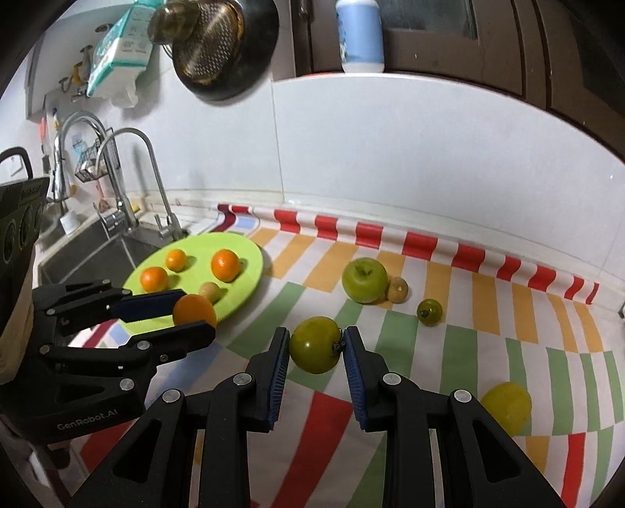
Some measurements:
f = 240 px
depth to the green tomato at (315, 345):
11 centimeters
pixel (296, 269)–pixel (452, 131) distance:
27 centimeters
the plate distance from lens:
28 centimeters
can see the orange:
yes
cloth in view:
yes
